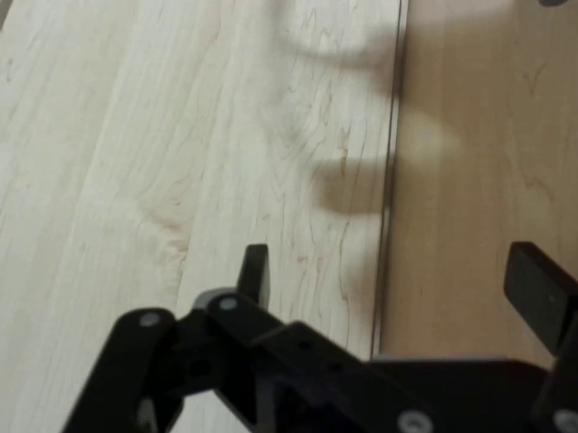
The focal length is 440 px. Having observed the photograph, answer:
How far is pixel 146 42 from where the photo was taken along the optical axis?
0.400 meters

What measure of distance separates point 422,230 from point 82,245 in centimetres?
26.0

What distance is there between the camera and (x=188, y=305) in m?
0.325

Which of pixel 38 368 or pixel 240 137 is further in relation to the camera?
pixel 240 137

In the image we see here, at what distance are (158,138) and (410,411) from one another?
33.9 cm

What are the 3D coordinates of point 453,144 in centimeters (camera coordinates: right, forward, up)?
(13.6, 35.8, 6.0)

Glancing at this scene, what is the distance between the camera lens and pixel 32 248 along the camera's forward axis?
13.49 inches

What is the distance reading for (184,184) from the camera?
35.6cm

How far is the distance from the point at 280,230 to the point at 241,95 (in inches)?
4.96

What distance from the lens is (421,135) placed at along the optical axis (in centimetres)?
36.3

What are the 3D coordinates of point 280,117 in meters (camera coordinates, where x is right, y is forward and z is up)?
(-0.007, 0.372, 0.083)

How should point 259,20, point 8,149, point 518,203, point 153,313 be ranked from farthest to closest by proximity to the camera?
point 259,20
point 8,149
point 518,203
point 153,313

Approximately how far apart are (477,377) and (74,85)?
40.0 cm

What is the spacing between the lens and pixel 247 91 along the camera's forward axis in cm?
38.1

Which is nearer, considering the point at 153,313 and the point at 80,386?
the point at 153,313

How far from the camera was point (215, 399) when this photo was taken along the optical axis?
306 millimetres

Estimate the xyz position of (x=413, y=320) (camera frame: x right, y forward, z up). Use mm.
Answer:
(91, 316, -75)

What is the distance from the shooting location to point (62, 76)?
0.391 m

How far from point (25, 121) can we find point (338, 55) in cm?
27.0

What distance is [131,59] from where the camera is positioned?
39.5 centimetres

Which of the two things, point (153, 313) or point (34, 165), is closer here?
point (153, 313)

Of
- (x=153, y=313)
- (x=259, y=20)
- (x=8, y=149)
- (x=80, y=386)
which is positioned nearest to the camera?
(x=153, y=313)

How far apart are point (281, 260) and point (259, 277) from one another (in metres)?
0.204
